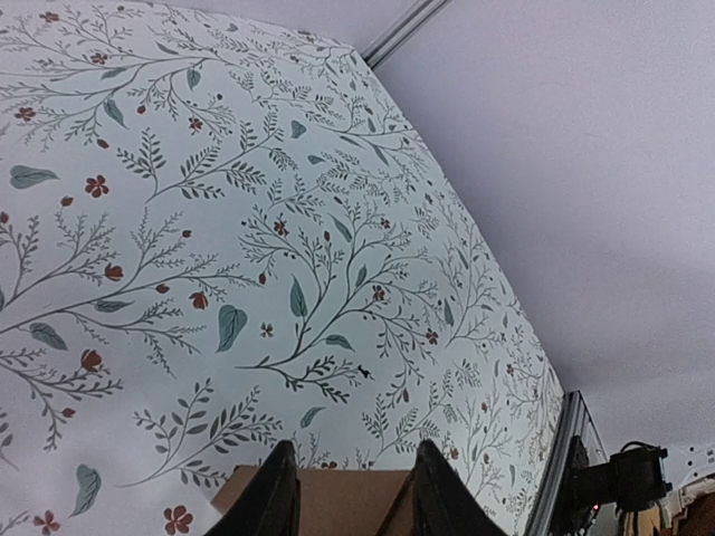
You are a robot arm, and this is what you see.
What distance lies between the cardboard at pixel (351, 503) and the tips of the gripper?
It measures 2.2 cm.
